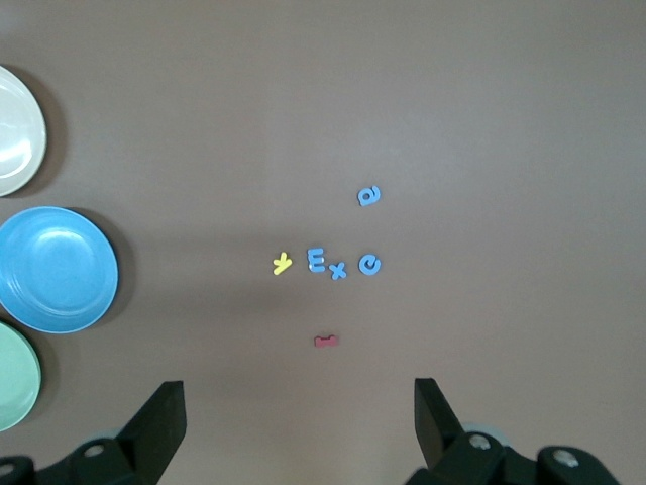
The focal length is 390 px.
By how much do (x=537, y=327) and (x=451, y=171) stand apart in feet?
0.945

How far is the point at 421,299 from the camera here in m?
0.618

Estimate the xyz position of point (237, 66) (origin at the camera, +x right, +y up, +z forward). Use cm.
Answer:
(-12.9, 26.2, 57.3)

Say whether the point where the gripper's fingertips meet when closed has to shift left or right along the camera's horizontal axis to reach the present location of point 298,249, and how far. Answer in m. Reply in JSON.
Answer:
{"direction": "left", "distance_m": 0.031}

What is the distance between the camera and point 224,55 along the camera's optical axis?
571 mm

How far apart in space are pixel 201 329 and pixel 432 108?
49.7 centimetres

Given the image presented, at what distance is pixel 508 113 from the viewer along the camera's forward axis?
0.577 metres

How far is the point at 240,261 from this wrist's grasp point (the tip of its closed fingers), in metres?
0.466

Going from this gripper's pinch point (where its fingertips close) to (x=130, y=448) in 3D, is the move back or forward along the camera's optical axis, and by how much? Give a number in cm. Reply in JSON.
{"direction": "back", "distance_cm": 5.2}

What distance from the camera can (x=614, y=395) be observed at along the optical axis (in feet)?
2.083

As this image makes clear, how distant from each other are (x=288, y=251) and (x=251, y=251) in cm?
5.7

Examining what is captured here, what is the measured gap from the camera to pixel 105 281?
61.0cm

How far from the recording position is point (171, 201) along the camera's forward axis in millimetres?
601

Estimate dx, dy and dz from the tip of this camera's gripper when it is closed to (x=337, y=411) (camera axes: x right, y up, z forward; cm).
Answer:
(3.1, -21.8, 48.2)

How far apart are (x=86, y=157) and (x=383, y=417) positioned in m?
0.628

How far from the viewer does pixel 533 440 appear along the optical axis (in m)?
0.647

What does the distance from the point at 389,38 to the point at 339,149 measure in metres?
0.173

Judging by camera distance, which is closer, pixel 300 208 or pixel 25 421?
pixel 300 208

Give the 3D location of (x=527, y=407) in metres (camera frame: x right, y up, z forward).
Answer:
(0.334, -0.270, 0.640)

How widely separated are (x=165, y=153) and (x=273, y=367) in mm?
377

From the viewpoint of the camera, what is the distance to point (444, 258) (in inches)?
23.95

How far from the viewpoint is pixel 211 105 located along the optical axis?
58.1cm

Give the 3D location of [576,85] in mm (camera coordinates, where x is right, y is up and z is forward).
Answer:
(370, 234, 569)

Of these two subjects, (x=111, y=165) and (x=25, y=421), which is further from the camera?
(x=25, y=421)
